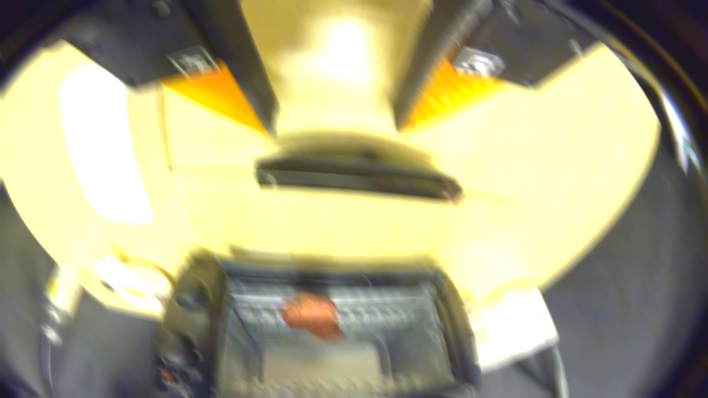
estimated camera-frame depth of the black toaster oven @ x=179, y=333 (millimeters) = 166
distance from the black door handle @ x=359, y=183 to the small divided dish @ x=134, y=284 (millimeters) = 399
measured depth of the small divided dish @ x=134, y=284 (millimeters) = 264
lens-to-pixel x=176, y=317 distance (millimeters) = 178
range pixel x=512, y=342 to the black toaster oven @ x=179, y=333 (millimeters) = 561
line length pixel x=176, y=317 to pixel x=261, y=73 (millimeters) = 255
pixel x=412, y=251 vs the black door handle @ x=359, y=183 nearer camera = black door handle @ x=359, y=183
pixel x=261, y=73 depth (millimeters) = 112
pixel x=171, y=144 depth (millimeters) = 157
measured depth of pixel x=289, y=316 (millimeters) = 236
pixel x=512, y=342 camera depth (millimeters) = 351
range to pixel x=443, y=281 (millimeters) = 283
